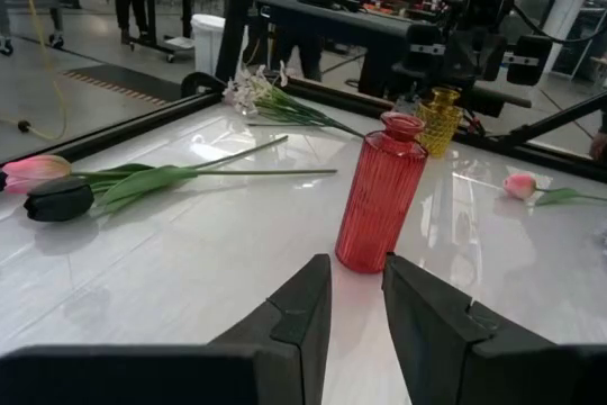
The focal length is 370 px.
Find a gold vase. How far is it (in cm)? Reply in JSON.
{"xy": [442, 118], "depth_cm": 56.8}
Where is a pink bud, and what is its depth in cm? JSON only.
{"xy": [37, 170], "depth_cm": 29.7}
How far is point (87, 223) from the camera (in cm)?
31.2
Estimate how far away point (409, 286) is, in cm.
8.3
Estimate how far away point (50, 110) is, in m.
2.440
